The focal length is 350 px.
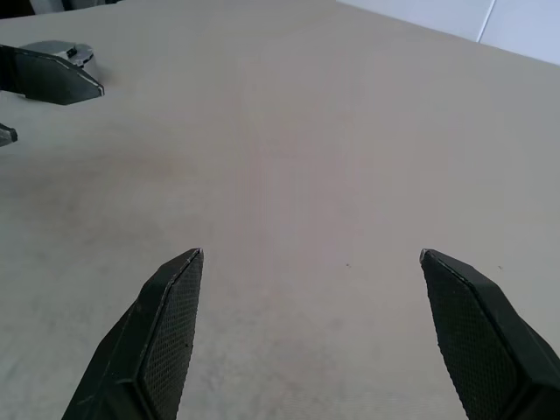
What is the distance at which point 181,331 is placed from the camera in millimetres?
82

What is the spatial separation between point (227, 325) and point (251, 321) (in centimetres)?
1.2

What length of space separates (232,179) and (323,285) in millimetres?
119

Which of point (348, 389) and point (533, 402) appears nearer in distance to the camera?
point (533, 402)

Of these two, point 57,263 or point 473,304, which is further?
point 57,263

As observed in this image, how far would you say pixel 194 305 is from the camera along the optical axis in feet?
0.310

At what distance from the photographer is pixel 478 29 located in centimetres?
59.1

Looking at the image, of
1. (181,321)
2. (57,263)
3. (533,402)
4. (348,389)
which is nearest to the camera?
(533,402)

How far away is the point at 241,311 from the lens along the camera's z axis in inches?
7.28

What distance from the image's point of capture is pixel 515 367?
0.204 ft

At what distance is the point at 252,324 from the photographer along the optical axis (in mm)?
180

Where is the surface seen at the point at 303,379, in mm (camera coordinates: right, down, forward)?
(13, 78, 158)

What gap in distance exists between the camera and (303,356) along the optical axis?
0.547ft

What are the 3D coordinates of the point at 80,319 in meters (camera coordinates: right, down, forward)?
(-0.104, 0.058, 0.181)

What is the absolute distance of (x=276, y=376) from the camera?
0.524ft

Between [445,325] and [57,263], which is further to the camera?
[57,263]

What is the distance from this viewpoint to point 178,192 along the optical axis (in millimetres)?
261

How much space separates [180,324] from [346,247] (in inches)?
6.19

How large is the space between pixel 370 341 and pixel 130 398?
135 mm

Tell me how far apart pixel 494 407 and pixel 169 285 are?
0.072 m

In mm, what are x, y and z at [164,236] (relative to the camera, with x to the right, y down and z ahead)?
(-73, 18, 226)

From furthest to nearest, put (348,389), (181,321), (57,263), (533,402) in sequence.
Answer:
(57,263), (348,389), (181,321), (533,402)

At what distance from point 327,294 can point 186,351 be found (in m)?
0.122
